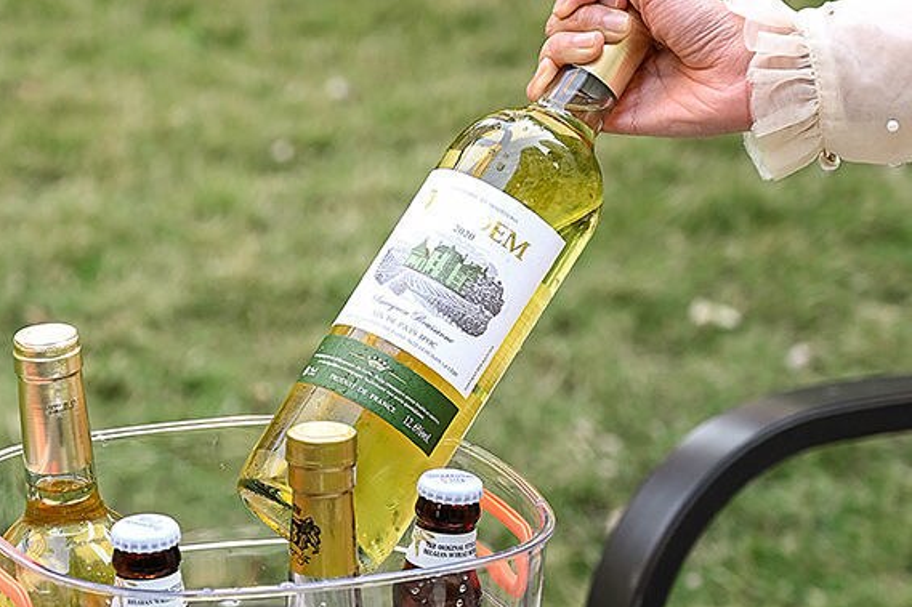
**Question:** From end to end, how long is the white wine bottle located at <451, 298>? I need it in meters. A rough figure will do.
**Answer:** 0.3m

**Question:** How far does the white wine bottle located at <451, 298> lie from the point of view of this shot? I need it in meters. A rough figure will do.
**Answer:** 1.3m

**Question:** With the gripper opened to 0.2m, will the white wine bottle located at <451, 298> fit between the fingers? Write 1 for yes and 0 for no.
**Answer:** 1

